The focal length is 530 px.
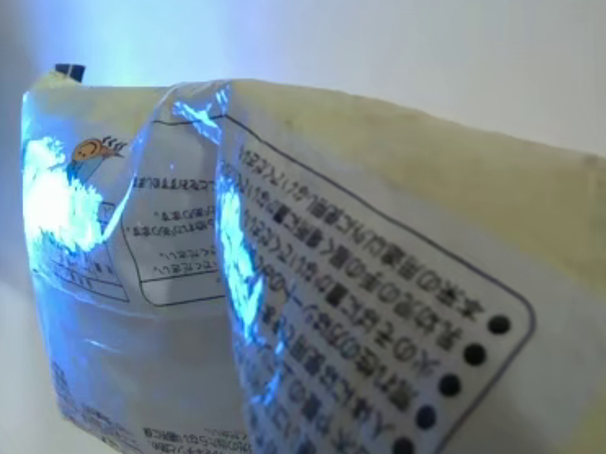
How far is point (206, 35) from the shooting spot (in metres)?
0.233

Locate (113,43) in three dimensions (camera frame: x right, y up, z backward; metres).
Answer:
(-0.079, 0.078, -0.233)

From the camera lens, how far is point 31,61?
0.235 metres

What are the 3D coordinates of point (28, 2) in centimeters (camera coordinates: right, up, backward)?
(-11.1, 9.1, -22.7)

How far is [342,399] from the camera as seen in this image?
73 mm

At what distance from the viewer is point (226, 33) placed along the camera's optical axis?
0.233 metres

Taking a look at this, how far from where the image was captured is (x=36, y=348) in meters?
0.288

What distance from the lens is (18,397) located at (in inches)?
11.83

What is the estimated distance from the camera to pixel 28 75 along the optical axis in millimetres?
237

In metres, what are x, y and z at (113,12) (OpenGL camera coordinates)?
(-0.078, 0.089, -0.228)

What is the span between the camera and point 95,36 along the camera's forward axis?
9.13 inches

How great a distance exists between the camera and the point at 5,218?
25.9 cm
